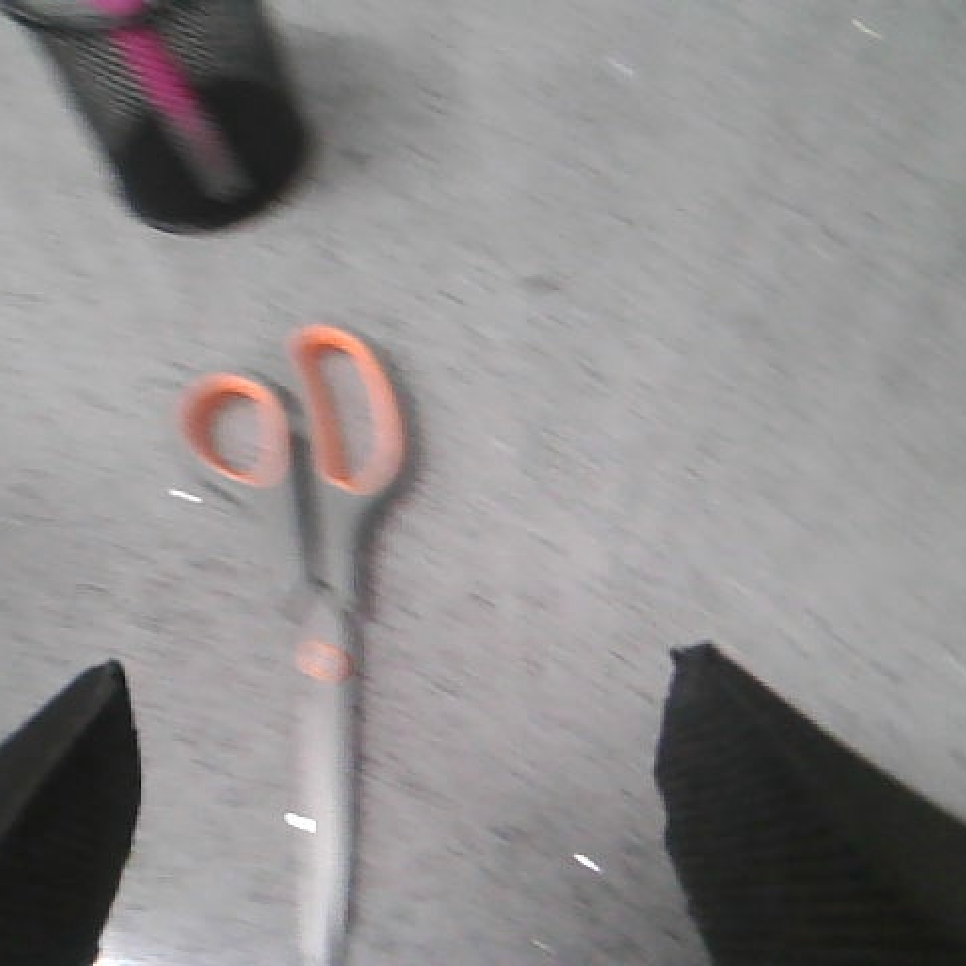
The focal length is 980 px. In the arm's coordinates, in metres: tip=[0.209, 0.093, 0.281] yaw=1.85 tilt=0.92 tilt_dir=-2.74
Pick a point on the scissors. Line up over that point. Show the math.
Scissors: pixel (323, 524)
Going straight down, the gripper lands at: (516, 913)
Offset right in the picture ≈ -0.052 m
Offset up in the picture ≈ 0.114 m
Picture right, in the arm's axes = (cos(yaw), sin(yaw)) = (cos(1.85), sin(1.85)) = (-0.276, 0.961)
Picture up, in the arm's axes = (-sin(yaw), cos(yaw)) = (-0.961, -0.276)
Move = offset right × picture right + offset up × picture up = -0.052 × (-0.276, 0.961) + 0.114 × (-0.961, -0.276) = (-0.095, -0.081) m
Target = tip + move = (0.209, 0.093) + (-0.095, -0.081) = (0.114, 0.012) m
Length of the move = √((-0.095)² + (-0.081)²) = 0.125 m
Lined up before moving (within 0.02 m)? 0.125 ≥ 0.02, so no
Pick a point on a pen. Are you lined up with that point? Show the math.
Pen: pixel (168, 83)
Going straight down, the gripper lands at: (516, 913)
Offset right in the picture ≈ -0.089 m
Offset up in the picture ≈ 0.245 m
Picture right, in the arm's axes = (cos(yaw), sin(yaw)) = (cos(1.85), sin(1.85)) = (-0.276, 0.961)
Picture up, in the arm's axes = (-sin(yaw), cos(yaw)) = (-0.961, -0.276)
Move = offset right × picture right + offset up × picture up = -0.089 × (-0.276, 0.961) + 0.245 × (-0.961, -0.276) = (-0.211, -0.153) m
Target = tip + move = (0.209, 0.093) + (-0.211, -0.153) = (-0.002, -0.060) m
Length of the move = √((-0.211)² + (-0.153)²) = 0.261 m
Lined up (within 0.02 m)? 0.261 ≥ 0.02, so no
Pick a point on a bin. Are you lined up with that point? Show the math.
Bin: pixel (260, 121)
Going straight down, the gripper lands at: (516, 913)
Offset right in the picture ≈ -0.069 m
Offset up in the picture ≈ 0.264 m
Picture right, in the arm's axes = (cos(yaw), sin(yaw)) = (cos(1.85), sin(1.85)) = (-0.276, 0.961)
Picture up, in the arm's axes = (-sin(yaw), cos(yaw)) = (-0.961, -0.276)
Move = offset right × picture right + offset up × picture up = -0.069 × (-0.276, 0.961) + 0.264 × (-0.961, -0.276) = (-0.235, -0.139) m
Target = tip + move = (0.209, 0.093) + (-0.235, -0.139) = (-0.026, -0.046) m
Length of the move = √((-0.235)² + (-0.139)²) = 0.273 m
Lined up (within 0.02 m)? 0.273 ≥ 0.02, so no
